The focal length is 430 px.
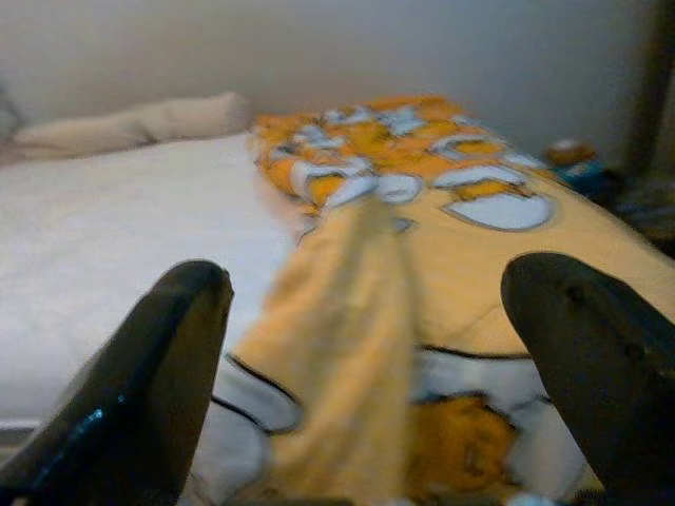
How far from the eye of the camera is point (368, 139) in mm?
989

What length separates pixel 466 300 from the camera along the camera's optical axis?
39.1 cm

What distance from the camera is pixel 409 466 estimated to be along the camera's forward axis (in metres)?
0.34

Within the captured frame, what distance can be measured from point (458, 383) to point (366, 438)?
0.09 meters

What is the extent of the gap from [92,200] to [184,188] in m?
0.21

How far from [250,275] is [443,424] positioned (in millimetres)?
272

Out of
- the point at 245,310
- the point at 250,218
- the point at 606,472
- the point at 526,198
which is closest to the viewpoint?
the point at 606,472

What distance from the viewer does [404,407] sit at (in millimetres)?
339

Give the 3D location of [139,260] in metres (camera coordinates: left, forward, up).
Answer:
(0.276, 0.601, -0.014)

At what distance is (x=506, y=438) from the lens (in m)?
0.34

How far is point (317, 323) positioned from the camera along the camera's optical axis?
0.36 meters

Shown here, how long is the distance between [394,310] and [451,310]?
2.07 inches

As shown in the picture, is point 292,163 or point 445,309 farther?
point 292,163

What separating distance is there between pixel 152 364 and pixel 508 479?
1.209ft

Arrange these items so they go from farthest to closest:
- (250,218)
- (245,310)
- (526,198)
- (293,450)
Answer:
(250,218) → (526,198) → (245,310) → (293,450)

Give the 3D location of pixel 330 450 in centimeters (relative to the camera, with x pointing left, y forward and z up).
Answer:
(0.5, 32.5, -15.1)

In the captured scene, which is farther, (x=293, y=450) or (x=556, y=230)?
(x=556, y=230)

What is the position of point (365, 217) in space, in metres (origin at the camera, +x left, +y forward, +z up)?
(-0.029, 0.446, 0.034)

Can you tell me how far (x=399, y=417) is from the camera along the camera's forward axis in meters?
0.34

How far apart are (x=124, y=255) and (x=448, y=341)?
0.49m

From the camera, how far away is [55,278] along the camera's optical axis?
597mm

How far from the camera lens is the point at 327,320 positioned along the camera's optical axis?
36.2cm

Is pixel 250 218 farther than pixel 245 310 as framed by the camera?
Yes
